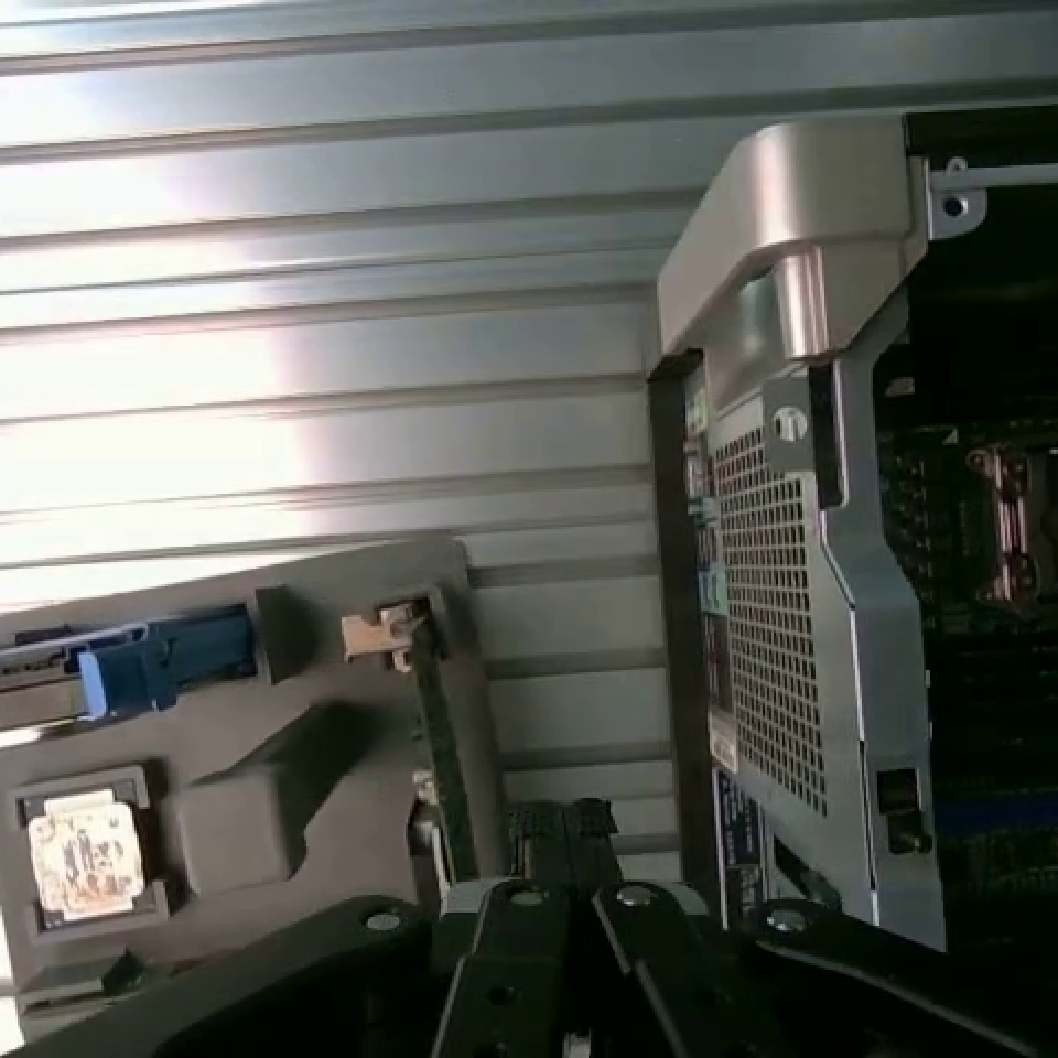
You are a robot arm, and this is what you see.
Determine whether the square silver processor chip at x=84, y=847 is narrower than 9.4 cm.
yes
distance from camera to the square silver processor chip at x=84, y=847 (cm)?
Around 34.8 cm.
